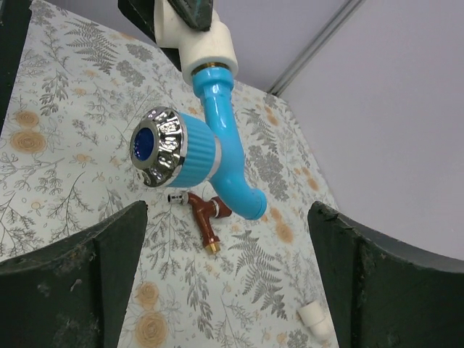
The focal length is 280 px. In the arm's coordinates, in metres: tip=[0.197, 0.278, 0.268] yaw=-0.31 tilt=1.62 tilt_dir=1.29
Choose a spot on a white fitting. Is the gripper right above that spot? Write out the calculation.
White fitting: pixel (200, 47)
Where the gripper would land: (92, 324)
Offset right in the picture ≈ -0.039 m (measured in the arm's xy plane; from this camera angle, the point appears right of the landing spot)
Offset up in the picture ≈ 0.089 m
Picture right, in the arm's axes = (cos(yaw), sin(yaw)) = (cos(-0.31), sin(-0.31)) = (0.952, -0.305)
Picture up, in the arm's axes = (-sin(yaw), cos(yaw)) = (0.305, 0.952)
Move = offset right × picture right + offset up × picture up = -0.039 × (0.952, -0.305) + 0.089 × (0.305, 0.952) = (-0.010, 0.097) m
Target = tip + move = (0.197, 0.278) + (-0.010, 0.097) = (0.187, 0.375) m
Length of the move = √((-0.010)² + 0.097²) = 0.098 m
Lined up (within 0.02 m)? 0.098 ≥ 0.02, so no
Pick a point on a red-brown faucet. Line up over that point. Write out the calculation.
Red-brown faucet: pixel (213, 208)
Where the gripper would land: (92, 324)
Offset right in the picture ≈ 0.126 m
Offset up in the picture ≈ 0.183 m
Picture right, in the arm's axes = (cos(yaw), sin(yaw)) = (cos(-0.31), sin(-0.31)) = (0.952, -0.305)
Picture up, in the arm's axes = (-sin(yaw), cos(yaw)) = (0.305, 0.952)
Move = offset right × picture right + offset up × picture up = 0.126 × (0.952, -0.305) + 0.183 × (0.305, 0.952) = (0.176, 0.136) m
Target = tip + move = (0.197, 0.278) + (0.176, 0.136) = (0.373, 0.414) m
Length of the move = √(0.176² + 0.136²) = 0.222 m
Lined up before the move (within 0.02 m)? 0.222 ≥ 0.02, so no
